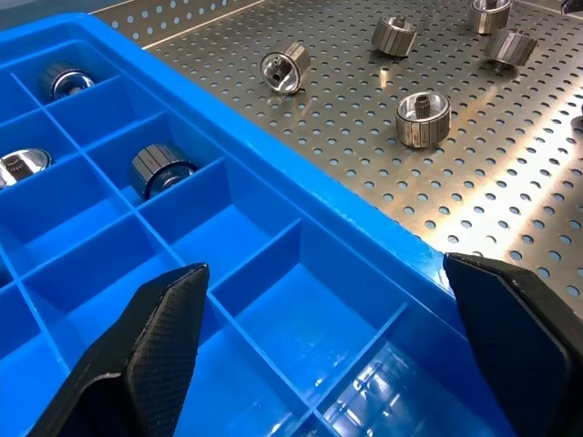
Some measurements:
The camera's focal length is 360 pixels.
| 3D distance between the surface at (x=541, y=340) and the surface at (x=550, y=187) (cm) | 21.5 |
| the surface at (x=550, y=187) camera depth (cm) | 23.3 |
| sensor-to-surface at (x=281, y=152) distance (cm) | 15.5 |
